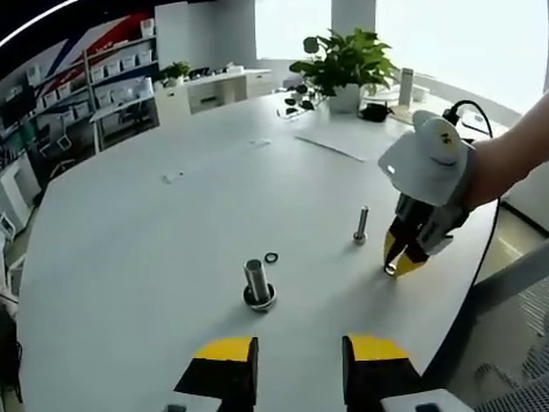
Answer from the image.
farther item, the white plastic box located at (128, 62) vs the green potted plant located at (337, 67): white plastic box
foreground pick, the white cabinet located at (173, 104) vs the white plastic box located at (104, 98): white cabinet
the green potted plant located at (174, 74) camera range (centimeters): 258.2
